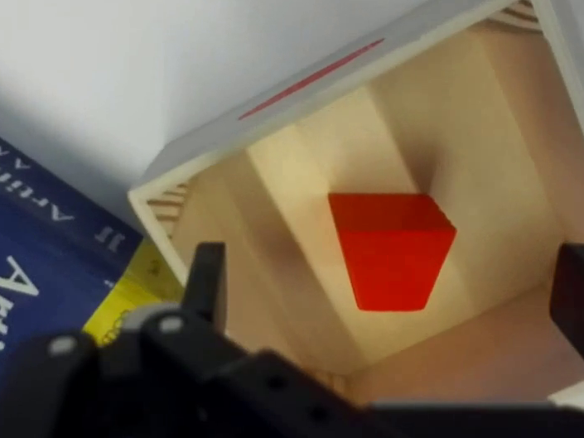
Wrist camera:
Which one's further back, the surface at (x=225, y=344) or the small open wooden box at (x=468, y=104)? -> The more distant is the small open wooden box at (x=468, y=104).
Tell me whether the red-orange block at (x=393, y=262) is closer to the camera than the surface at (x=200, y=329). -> no
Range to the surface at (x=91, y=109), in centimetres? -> I'd say 23.2 centimetres.
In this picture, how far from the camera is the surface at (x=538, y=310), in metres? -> Around 0.252 metres.
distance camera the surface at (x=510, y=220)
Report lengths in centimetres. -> 25.3 centimetres.
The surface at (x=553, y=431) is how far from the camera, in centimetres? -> Roughly 9.3 centimetres.
